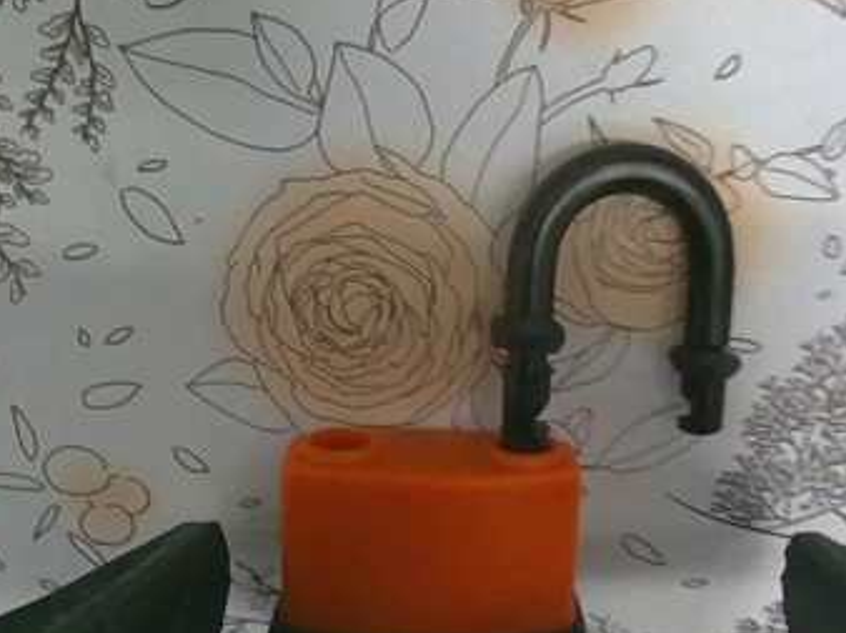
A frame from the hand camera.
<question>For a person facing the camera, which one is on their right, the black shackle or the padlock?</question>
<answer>the padlock</answer>
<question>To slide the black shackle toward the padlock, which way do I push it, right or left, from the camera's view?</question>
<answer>left</answer>
